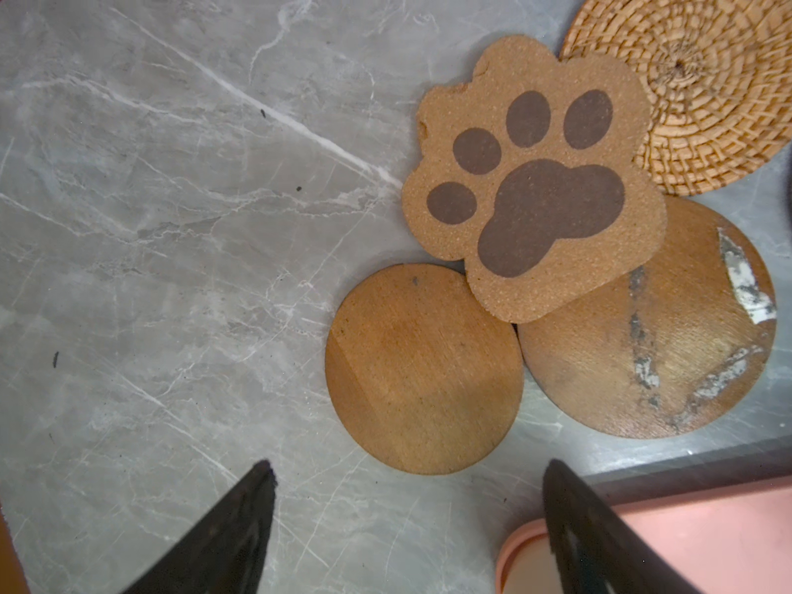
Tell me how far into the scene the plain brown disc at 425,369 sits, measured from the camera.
7.2 in.
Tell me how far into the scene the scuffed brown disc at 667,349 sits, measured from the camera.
6.2 in.
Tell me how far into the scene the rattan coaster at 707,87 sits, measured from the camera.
5.9 in.
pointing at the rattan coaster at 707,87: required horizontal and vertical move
5.4 in to the right, 3.8 in up.
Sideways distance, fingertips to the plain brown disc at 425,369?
0.4 in to the right.
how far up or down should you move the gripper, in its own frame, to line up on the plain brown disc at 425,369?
1.1 in down.
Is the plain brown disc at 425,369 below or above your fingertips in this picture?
Above.
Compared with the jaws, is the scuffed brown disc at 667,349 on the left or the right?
Right.
